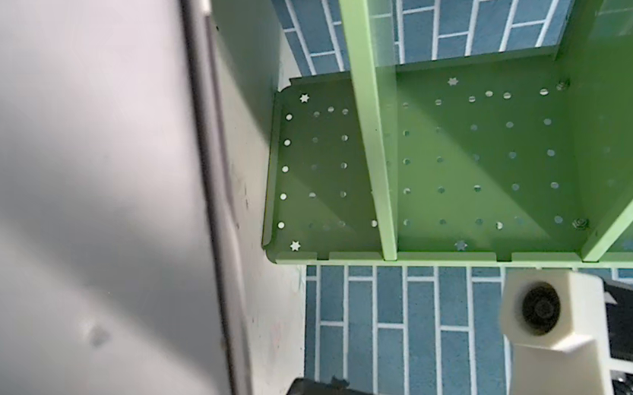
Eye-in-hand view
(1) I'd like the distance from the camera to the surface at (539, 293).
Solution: roughly 222 mm
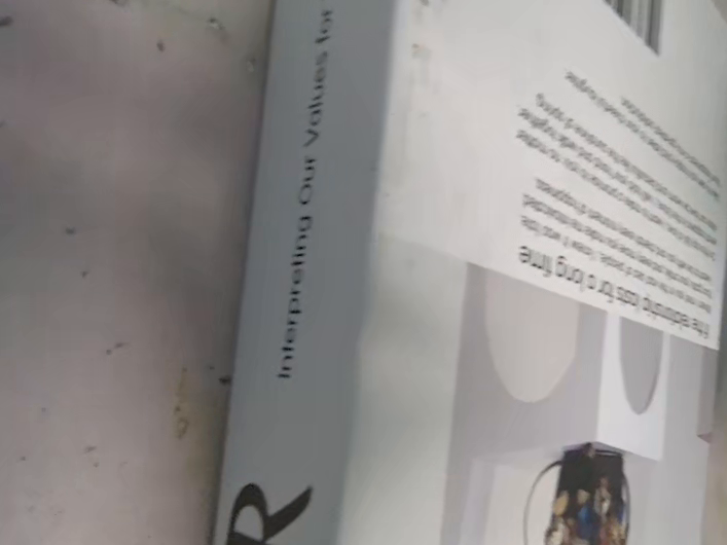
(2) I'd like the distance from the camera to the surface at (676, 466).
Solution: roughly 205 mm
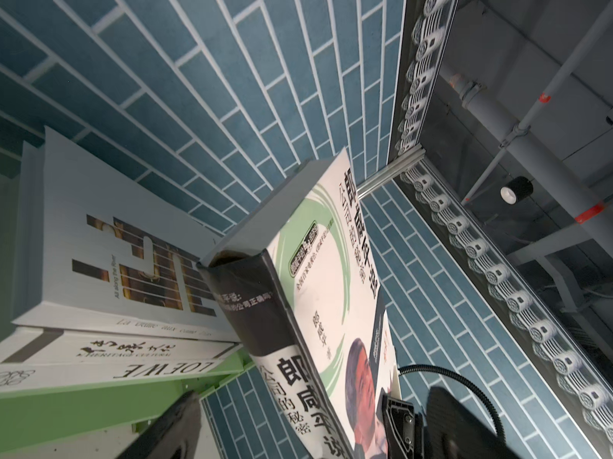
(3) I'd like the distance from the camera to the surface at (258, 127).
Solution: roughly 458 mm
